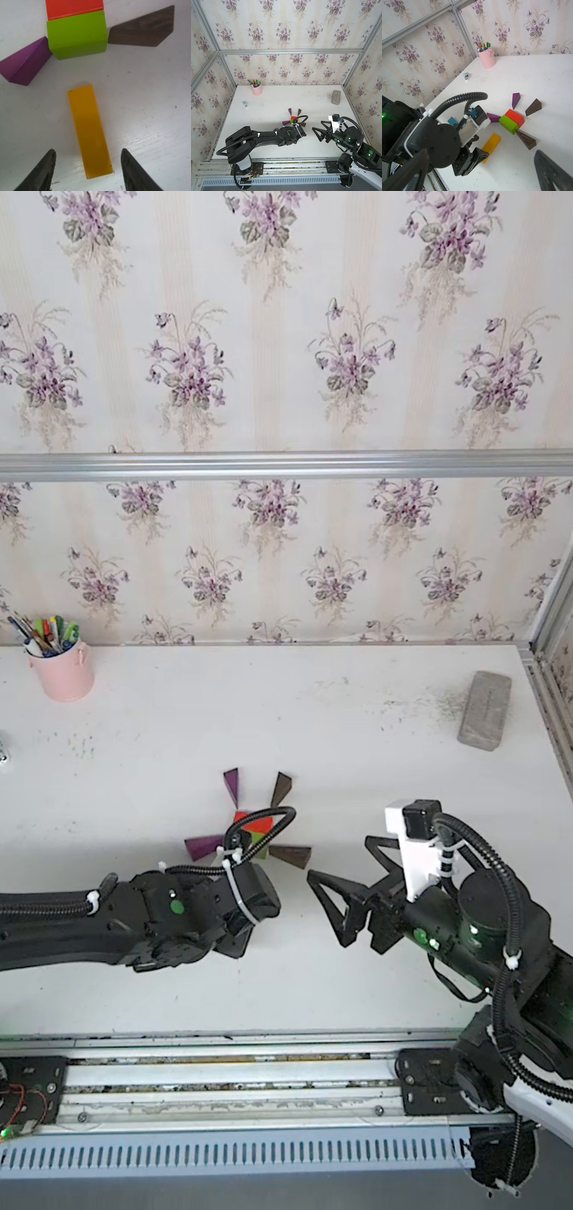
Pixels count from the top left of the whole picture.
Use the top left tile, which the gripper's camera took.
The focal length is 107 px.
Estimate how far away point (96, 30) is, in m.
0.107
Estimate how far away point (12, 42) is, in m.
0.144
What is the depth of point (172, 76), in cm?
12.6
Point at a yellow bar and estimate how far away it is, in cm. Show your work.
Pixel: (89, 130)
Edge pixels: (76, 135), (103, 128)
Size in the image = √((103 − 76)² + (135 − 128)²) = 28 px
True size ≈ 2.9 cm
Depth = focal length × true size ÷ size in the image = 107 × 2.9 ÷ 28 = 11.1 cm
